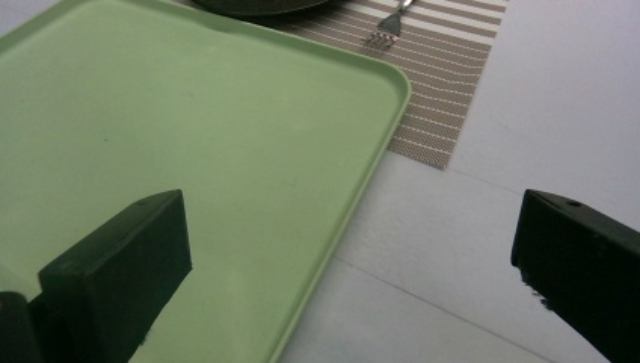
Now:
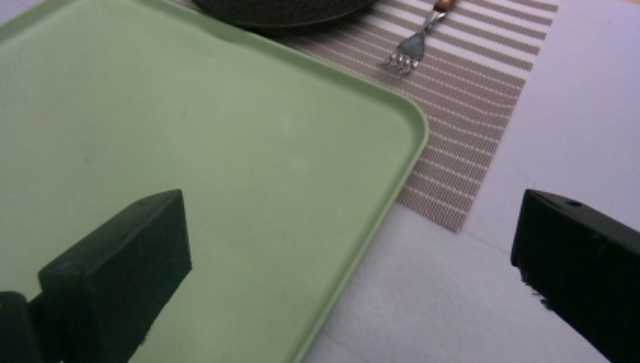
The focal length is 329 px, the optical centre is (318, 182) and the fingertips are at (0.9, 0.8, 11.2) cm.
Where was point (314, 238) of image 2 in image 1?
[319, 183]
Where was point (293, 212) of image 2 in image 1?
[298, 165]
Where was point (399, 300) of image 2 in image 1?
[399, 226]
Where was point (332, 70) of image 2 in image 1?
[322, 47]
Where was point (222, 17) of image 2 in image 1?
[217, 10]
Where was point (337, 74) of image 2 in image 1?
[326, 51]
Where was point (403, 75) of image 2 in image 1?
[384, 49]
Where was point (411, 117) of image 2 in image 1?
[395, 81]
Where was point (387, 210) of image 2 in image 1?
[379, 158]
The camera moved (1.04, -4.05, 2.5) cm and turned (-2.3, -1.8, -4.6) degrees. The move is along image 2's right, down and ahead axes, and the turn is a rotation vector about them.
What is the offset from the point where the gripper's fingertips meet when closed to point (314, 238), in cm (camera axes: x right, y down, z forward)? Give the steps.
In image 1: (319, 183)
Lens distortion: small
Without the rotation = (319, 183) rotated by (2.3, 1.8, 4.6) degrees = (330, 170)
Parallax in y = 170 - 238 = -68 px
Pixels from centre = 170 - 182 = -12 px
Depth = (focal length · move down - pixels from centre · move ahead) / parallax = (329 · (-4.05) - (-12) · 2.5) / (-68) = (-1332.45 - (-30)) / (-68) = -1302.45 / (-68) = 19.2 cm
Right of the camera = (x - centre x) · depth / focal length = (314 - 318) · 19.2 / 329 = -0.2 cm
Down from the camera = (y - centre y) · depth / focal length = (238 - 182) · 19.2 / 329 = 3.3 cm
Offset = (right, down, depth) - fingertips = (-0.2, 3.3, 19.2) - (0.9, 0.8, 11.2) = (-1.1, 2.5, 8.0) cm
Between the fingers? no
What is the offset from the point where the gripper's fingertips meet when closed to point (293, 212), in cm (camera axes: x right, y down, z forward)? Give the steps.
In image 1: (298, 165)
Lens distortion: small
Without the rotation = (298, 165) rotated by (2.3, 1.8, 4.6) degrees = (310, 151)
Parallax in y = 151 - 212 = -61 px
Pixels from centre = 151 - 182 = -31 px
Depth = (focal length · move down - pixels from centre · move ahead) / parallax = (329 · (-4.05) - (-31) · 2.5) / (-61) = (-1332.45 - (-77.5)) / (-61) = -1254.95 / (-61) = 20.6 cm
Right of the camera = (x - centre x) · depth / focal length = (293 - 318) · 20.6 / 329 = -1.6 cm
Down from the camera = (y - centre y) · depth / focal length = (212 - 182) · 20.6 / 329 = 1.9 cm
Offset = (right, down, depth) - fingertips = (-1.6, 1.9, 20.6) - (0.9, 0.8, 11.2) = (-2.5, 1.1, 9.4) cm
Between the fingers? no
